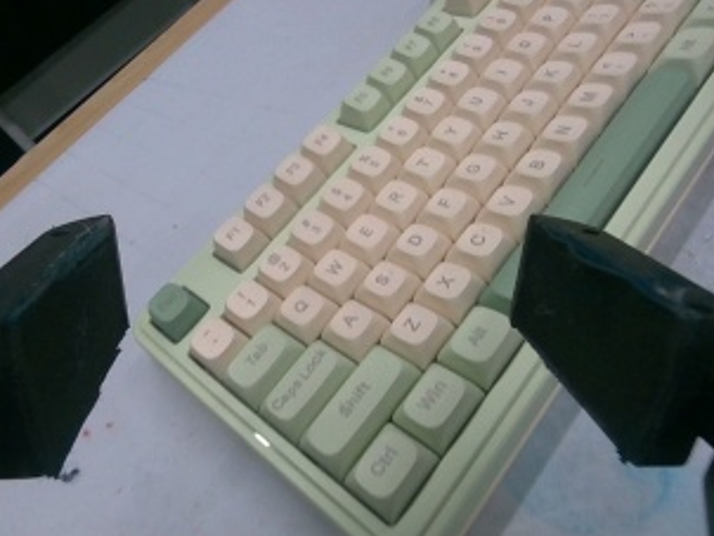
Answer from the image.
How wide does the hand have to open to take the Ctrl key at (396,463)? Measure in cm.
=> 1.8 centimetres
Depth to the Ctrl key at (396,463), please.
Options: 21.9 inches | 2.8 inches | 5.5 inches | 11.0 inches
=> 5.5 inches
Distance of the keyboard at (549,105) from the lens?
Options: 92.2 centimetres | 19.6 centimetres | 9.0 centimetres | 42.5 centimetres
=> 19.6 centimetres
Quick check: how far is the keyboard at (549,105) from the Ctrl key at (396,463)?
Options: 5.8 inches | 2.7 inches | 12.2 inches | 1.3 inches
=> 5.8 inches
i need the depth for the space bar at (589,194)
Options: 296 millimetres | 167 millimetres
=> 167 millimetres
